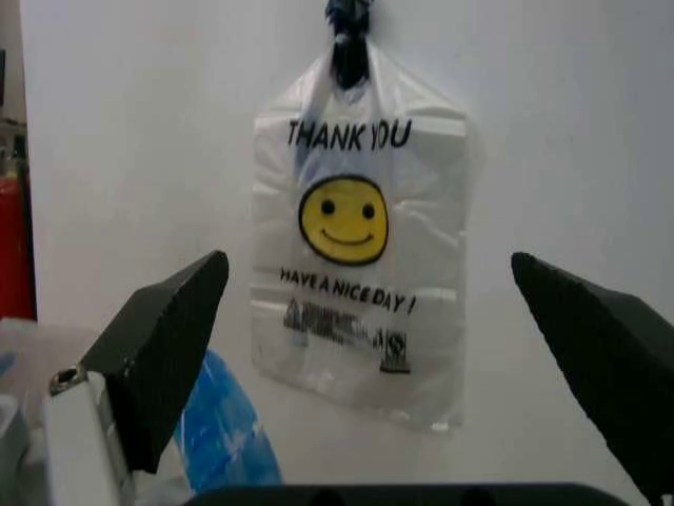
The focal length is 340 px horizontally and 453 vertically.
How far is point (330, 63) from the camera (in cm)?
44.0
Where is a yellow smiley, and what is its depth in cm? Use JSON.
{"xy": [342, 210], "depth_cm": 44.4}
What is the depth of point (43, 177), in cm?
75.4
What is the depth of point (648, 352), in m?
0.072
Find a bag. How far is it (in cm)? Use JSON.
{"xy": [359, 294], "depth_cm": 44.0}
